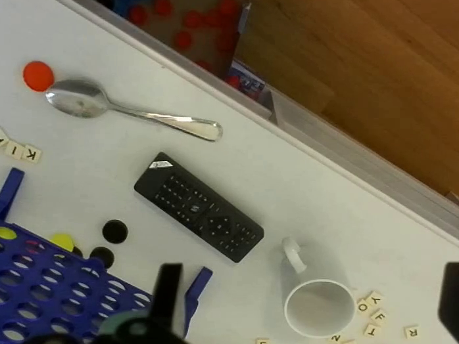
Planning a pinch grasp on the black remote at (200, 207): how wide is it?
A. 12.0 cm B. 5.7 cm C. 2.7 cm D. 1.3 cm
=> B. 5.7 cm
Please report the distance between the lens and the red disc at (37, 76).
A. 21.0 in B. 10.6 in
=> A. 21.0 in
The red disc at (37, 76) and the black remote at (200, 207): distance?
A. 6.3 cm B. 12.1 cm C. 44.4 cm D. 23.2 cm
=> D. 23.2 cm
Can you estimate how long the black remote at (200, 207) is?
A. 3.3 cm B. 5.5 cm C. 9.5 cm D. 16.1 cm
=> D. 16.1 cm
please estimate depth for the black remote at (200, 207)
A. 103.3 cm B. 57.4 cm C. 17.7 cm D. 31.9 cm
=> B. 57.4 cm
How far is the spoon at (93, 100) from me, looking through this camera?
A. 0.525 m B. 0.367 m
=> A. 0.525 m
